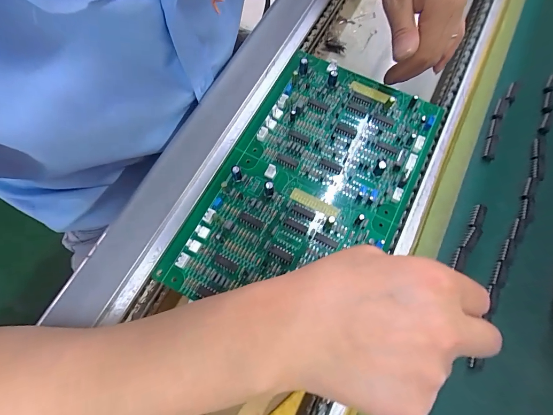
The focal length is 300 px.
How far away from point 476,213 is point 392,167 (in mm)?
69

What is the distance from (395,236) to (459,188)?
62 mm

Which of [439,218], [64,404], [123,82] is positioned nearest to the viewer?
[64,404]

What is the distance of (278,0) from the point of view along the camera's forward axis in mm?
302

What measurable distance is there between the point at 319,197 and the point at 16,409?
8.20 inches

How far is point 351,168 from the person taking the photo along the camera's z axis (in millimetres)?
252

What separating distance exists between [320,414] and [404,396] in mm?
93

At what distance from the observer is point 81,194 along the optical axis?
319 millimetres

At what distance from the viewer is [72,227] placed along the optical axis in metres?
0.347

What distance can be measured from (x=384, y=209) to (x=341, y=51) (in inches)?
11.71

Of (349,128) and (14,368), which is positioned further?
(349,128)

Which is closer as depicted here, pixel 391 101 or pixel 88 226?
pixel 391 101

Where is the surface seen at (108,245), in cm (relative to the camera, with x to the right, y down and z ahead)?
(-12.3, 2.7, 21.9)

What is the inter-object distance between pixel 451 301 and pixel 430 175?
0.137 m

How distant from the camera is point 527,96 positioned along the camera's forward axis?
0.289 meters

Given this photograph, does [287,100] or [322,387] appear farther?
[287,100]

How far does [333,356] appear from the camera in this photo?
0.132 metres

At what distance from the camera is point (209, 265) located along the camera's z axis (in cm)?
22.4

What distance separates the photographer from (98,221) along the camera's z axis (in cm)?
34.2

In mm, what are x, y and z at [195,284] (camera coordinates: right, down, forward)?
(-59, 56, 219)

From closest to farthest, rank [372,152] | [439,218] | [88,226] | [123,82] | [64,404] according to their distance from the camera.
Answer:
[64,404] < [123,82] < [439,218] < [372,152] < [88,226]

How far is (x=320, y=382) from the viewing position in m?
0.135

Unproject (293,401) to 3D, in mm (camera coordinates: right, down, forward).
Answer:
(16, 180, 278)
